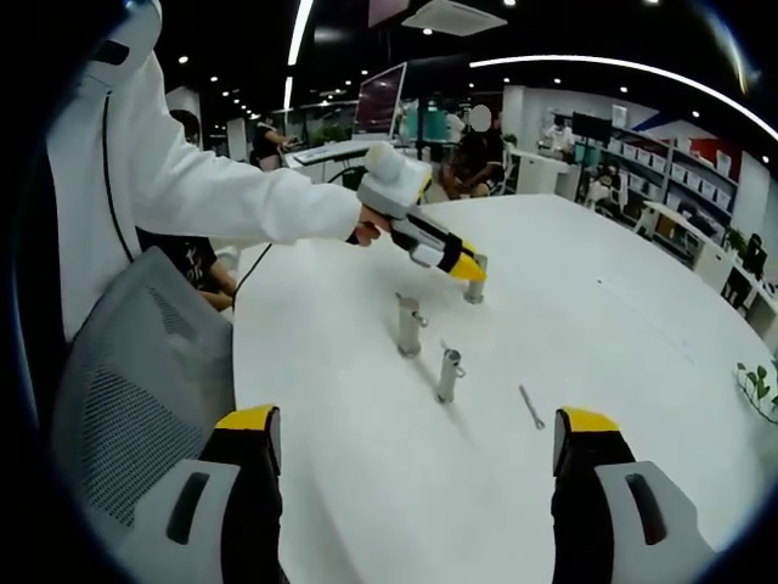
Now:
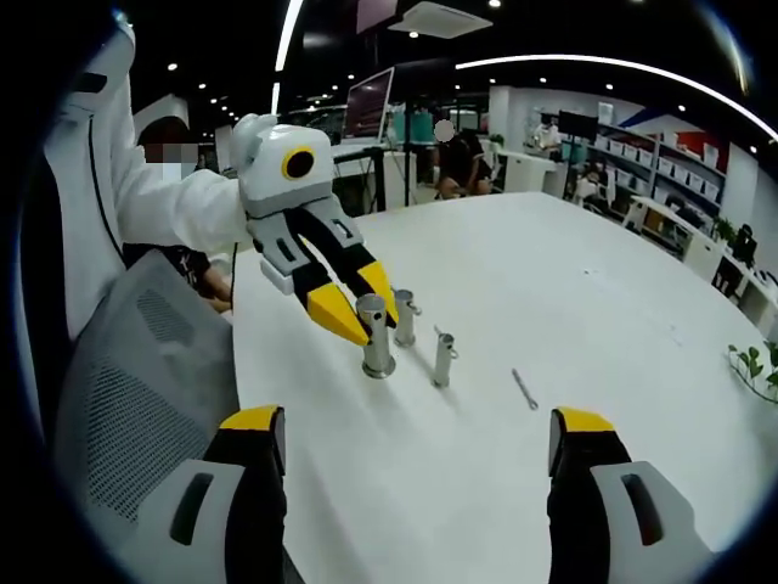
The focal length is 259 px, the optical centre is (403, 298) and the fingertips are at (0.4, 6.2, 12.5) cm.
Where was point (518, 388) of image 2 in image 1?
[525, 406]
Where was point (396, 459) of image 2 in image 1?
[395, 473]
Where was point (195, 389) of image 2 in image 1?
[191, 392]
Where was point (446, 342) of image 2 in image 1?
[453, 359]
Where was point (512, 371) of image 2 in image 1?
[519, 388]
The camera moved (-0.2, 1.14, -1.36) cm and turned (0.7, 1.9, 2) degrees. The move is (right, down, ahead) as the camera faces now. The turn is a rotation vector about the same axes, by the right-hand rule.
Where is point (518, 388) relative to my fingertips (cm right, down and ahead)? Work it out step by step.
In image 1: (525, 406)
Lens distortion: too large to triangulate
Depth ≈ 23.2 cm
Right of the camera ≈ 11.6 cm
Down from the camera ≈ 9.1 cm
From the fingertips = (right, down, depth) - fingertips = (11.6, 9.1, 23.2) - (0.4, 6.2, 12.5) = (11.2, 2.9, 10.7) cm
Between the fingers? no
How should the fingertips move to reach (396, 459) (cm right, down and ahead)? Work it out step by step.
In image 1: (395, 473)
Lens distortion: too large to triangulate
Depth ≈ 18.2 cm
Right of the camera ≈ -0.6 cm
Down from the camera ≈ 13.1 cm
From the fingertips = (right, down, depth) - fingertips = (-0.6, 13.1, 18.2) - (0.4, 6.2, 12.5) = (-1.0, 6.9, 5.7) cm
Between the fingers? no
